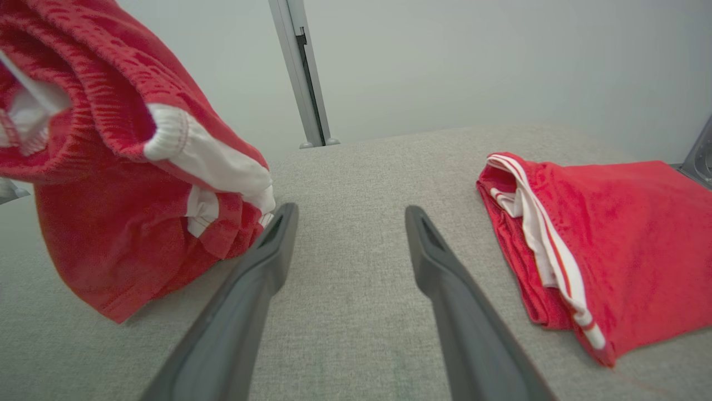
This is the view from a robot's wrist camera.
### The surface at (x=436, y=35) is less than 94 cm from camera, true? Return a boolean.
True

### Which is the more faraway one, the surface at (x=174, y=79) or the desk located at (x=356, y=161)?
The desk located at (x=356, y=161).

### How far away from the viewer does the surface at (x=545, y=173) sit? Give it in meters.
0.220 m.

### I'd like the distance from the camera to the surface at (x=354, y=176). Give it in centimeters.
32.3 cm.

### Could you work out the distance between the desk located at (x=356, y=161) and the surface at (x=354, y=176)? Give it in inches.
1.6 in.

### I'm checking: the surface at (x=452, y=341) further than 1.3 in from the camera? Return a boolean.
True

